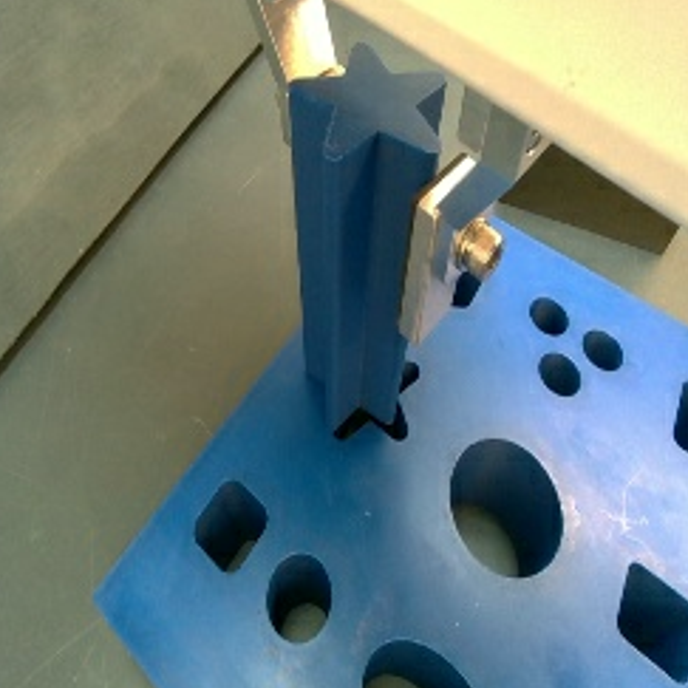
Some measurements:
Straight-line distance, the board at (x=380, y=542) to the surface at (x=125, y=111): 30.5 centimetres.
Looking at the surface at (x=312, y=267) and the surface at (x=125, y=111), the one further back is the surface at (x=125, y=111).
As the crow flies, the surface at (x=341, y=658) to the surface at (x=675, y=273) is 30.5 centimetres.
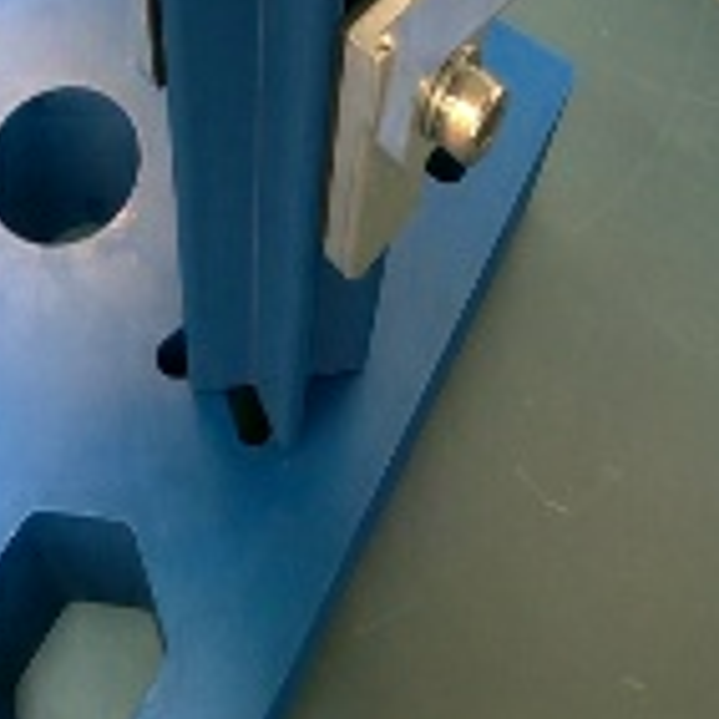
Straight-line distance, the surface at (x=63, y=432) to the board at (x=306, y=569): 6.1 centimetres.
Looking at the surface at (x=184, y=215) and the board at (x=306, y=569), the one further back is the board at (x=306, y=569).
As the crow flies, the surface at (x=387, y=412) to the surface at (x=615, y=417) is 9.7 centimetres.
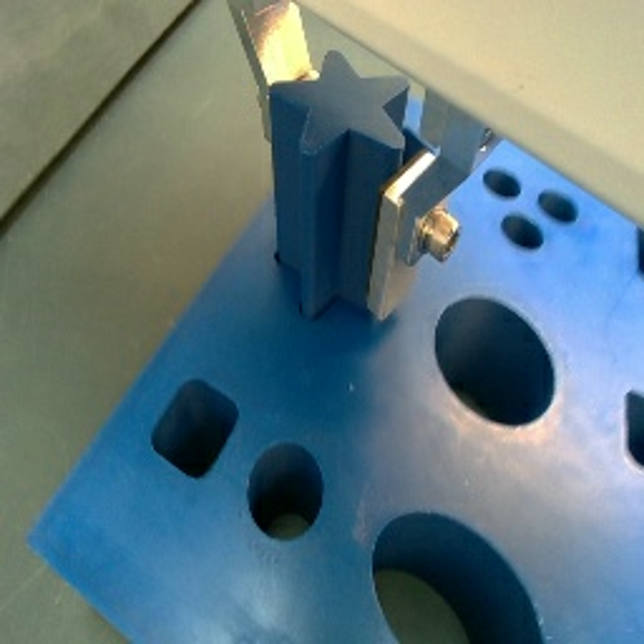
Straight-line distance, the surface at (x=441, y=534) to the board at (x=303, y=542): 4.5 centimetres.
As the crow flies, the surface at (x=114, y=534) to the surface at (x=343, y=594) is 6.6 centimetres.
